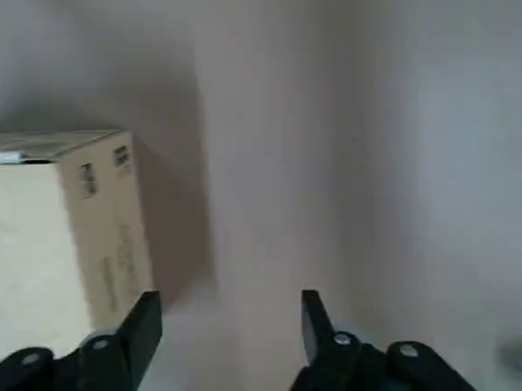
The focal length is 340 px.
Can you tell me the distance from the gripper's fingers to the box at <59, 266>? approximately 31.0 cm
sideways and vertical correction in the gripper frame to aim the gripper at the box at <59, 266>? 20.9 cm left; 6.8 cm down
